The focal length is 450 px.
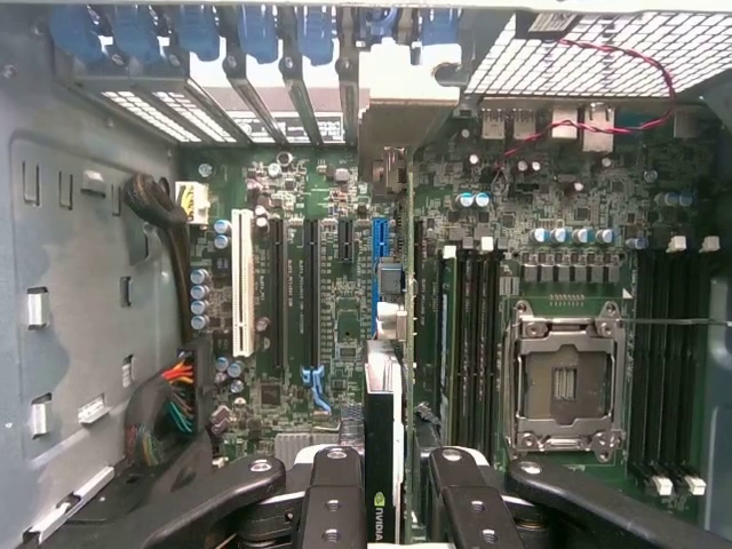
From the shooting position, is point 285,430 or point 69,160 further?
point 285,430

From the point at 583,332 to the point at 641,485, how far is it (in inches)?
4.10

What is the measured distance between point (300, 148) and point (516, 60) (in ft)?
0.431

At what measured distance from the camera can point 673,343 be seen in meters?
0.274

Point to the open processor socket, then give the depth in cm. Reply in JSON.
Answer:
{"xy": [566, 383], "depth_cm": 27.8}

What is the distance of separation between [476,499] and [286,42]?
15.0 centimetres

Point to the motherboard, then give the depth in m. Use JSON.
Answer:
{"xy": [343, 297], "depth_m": 0.275}

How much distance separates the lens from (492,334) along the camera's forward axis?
0.275 meters

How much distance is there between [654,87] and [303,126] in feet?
0.578

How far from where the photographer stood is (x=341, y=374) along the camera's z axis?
27.8cm

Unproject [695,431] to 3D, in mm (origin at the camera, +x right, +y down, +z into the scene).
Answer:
(209, 96, 281)

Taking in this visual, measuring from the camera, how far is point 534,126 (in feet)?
0.837

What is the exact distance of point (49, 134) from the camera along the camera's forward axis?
0.160 m

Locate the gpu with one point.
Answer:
(381, 424)

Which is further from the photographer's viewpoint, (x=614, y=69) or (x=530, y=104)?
(x=530, y=104)

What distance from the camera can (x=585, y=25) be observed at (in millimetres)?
161

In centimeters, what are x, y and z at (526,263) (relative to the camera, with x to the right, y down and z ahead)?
(9.9, -1.0, 27.5)

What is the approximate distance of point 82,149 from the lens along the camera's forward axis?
0.588 ft

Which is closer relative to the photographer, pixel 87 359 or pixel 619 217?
pixel 87 359

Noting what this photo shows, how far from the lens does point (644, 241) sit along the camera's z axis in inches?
10.62
